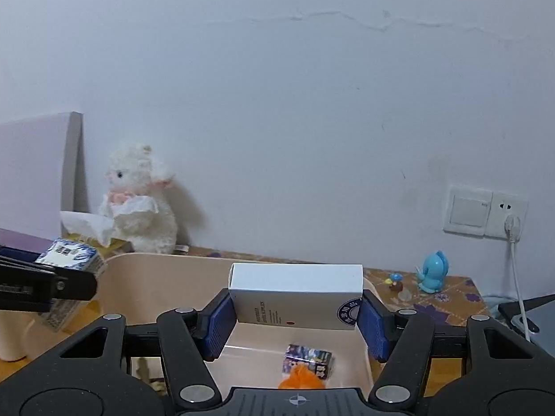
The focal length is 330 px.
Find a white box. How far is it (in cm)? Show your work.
Position in the image: (273, 294)
Endpoints: (231, 295), (361, 297)
Size in pixels = sqrt((361 - 231)^2 + (297 - 295)^2) = 130 px
True size: about 4.9 cm
Distance from the camera = focal length * true size / size in pixels = 330 * 4.9 / 130 = 12.4 cm
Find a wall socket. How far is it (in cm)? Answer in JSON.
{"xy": [505, 204], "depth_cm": 51.2}
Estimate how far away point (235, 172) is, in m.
0.58
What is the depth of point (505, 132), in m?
0.48
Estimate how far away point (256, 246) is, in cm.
61.8
